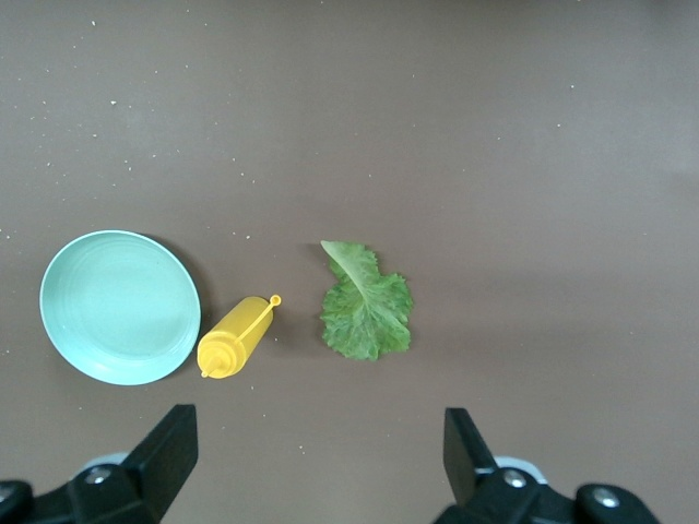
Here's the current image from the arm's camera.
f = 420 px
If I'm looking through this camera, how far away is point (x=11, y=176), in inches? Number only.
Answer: 20.2
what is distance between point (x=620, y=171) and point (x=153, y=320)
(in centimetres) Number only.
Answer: 61.2
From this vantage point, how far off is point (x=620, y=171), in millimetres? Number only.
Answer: 511
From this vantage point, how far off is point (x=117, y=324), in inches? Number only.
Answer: 21.3
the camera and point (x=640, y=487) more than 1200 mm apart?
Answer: No
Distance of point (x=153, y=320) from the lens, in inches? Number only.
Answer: 21.3
